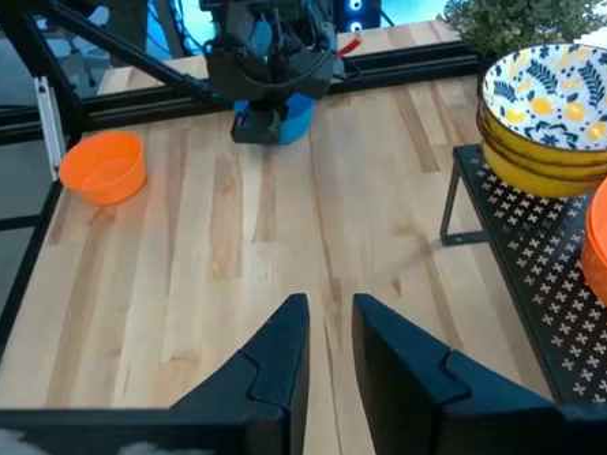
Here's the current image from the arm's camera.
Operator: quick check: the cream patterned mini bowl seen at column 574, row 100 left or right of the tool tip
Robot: With the gripper as reference, the cream patterned mini bowl seen at column 574, row 100 sits to the right.
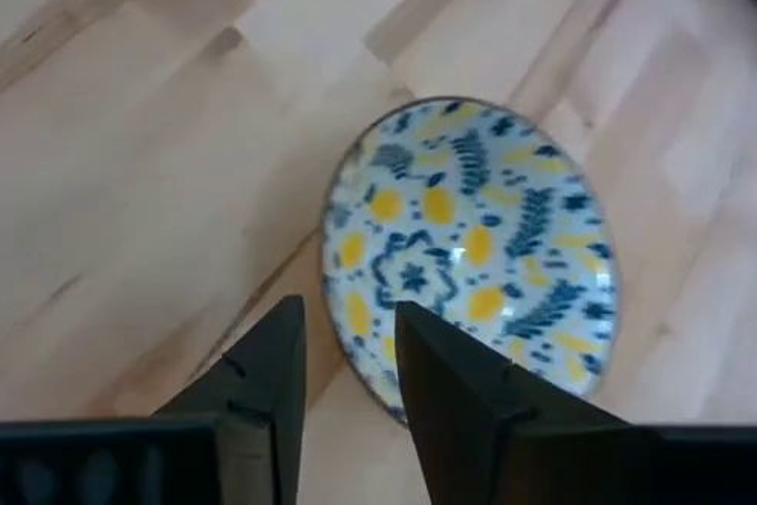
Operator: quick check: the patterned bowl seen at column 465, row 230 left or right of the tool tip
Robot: With the gripper as reference, the patterned bowl seen at column 465, row 230 sits to the right.
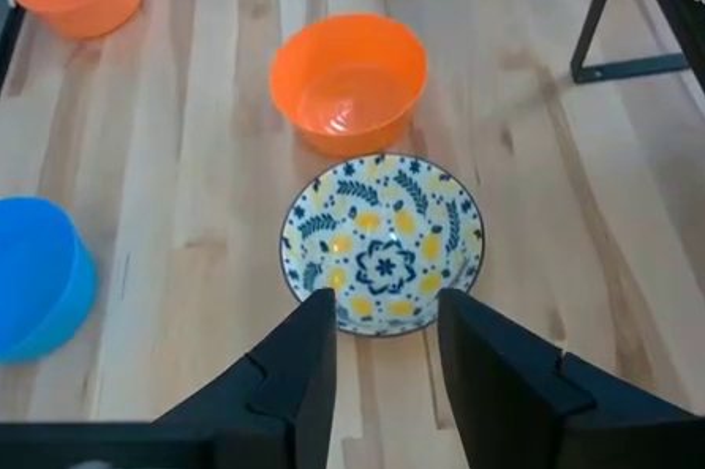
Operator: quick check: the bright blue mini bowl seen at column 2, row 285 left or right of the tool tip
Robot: With the gripper as reference, the bright blue mini bowl seen at column 2, row 285 sits to the left.
